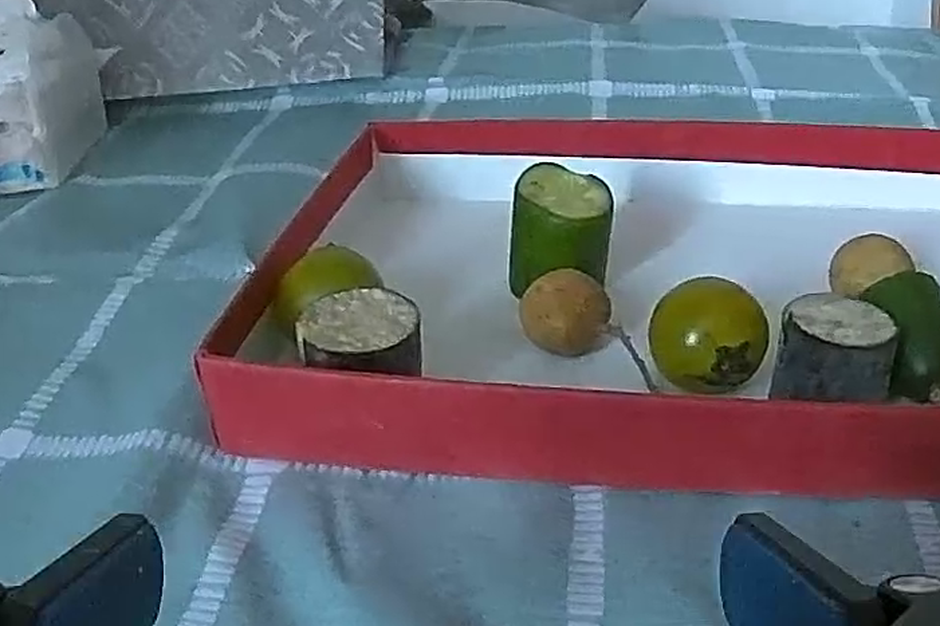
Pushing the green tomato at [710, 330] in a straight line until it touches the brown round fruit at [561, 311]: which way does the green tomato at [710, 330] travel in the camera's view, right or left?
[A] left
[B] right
[A]
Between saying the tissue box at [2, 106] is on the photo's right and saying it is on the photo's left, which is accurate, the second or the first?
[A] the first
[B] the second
[B]
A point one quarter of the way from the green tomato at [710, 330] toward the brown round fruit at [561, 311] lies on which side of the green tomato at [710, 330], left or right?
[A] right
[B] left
[B]
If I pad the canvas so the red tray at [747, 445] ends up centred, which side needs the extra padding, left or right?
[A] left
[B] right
[B]
